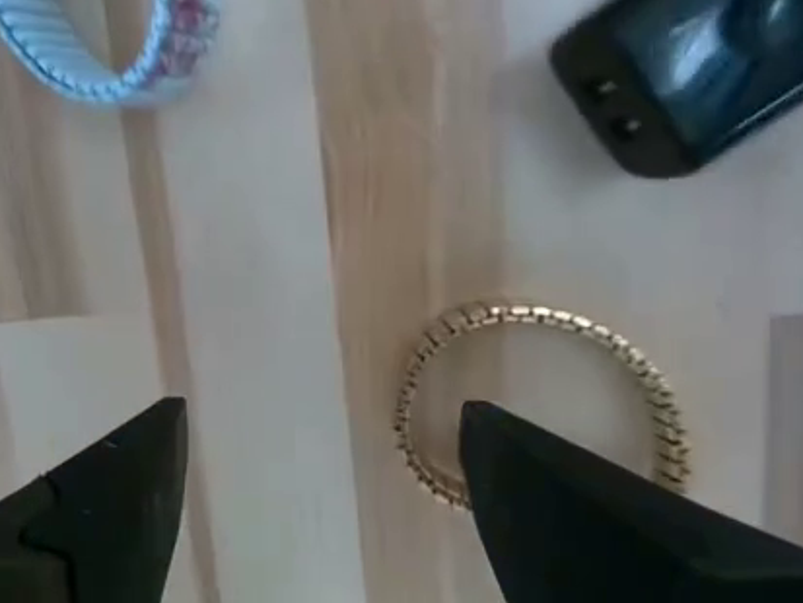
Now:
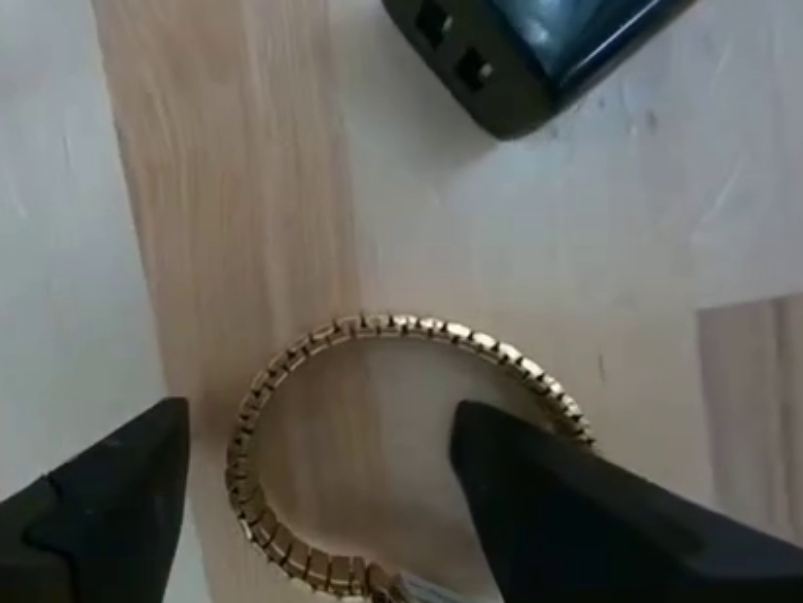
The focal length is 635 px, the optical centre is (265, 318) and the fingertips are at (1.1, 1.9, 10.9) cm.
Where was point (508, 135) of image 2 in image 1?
[641, 173]
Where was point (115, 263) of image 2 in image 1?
[306, 248]
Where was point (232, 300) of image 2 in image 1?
[400, 280]
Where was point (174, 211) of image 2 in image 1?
[360, 208]
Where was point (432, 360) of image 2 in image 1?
[559, 342]
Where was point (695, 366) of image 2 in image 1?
[766, 358]
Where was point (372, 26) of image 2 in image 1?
[538, 73]
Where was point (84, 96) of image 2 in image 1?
[298, 114]
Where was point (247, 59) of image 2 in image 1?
[433, 90]
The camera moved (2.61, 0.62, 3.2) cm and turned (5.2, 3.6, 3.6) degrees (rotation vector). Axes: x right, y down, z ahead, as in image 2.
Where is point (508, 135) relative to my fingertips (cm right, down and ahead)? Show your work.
In image 1: (641, 173)
Lens distortion: small
Without the rotation = (641, 173) rotated by (-5.2, -3.6, -3.6) degrees = (576, 216)
Shift in y = 216 − 135 = 81 px
Pixels from centre = 216 − 318 = -102 px
Depth = (focal length × move down − pixels from centre × move ahead) / shift = (635 × 0.62 − (-102) × 3.2) / 81 = (393.7 − (-326.4)) / 81 = 720.1 / 81 = 8.9 cm
Right of the camera = (x − centre x) × depth / focal length = (508 − 265) × 8.9 / 635 = 3.4 cm
Down from the camera = (y − centre y) × depth / focal length = (135 − 318) × 8.9 / 635 = -2.6 cm
From the fingertips = (right, down, depth) − fingertips = (3.4, -2.6, 8.9) − (1.1, 1.9, 10.9) = (2.3, -4.5, -2.0) cm
If I closed now, would that point be between the fingertips? no
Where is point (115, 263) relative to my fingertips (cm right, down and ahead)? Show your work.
In image 1: (306, 248)
Lens distortion: small
Without the rotation = (306, 248) rotated by (-5.2, -3.6, -3.6) degrees = (263, 305)
Shift in x = 263 − 115 = 148 px
Pixels from centre = 263 − 265 = -2 px
Depth = (focal length × move right − pixels from centre × move ahead) / shift = (635 × 2.61 − (-2) × 3.2) / 148 = (1657.35 − (-6.4)) / 148 = 1663.75 / 148 = 11.2 cm
Right of the camera = (x − centre x) × depth / focal length = (115 − 265) × 11.2 / 635 = -2.6 cm
Down from the camera = (y − centre y) × depth / focal length = (263 − 318) × 11.2 / 635 = -1.0 cm
From the fingertips = (right, down, depth) − fingertips = (-2.6, -1.0, 11.2) − (1.1, 1.9, 10.9) = (-3.7, -2.9, 0.3) cm
If I closed now, would that point be between the fingertips? no
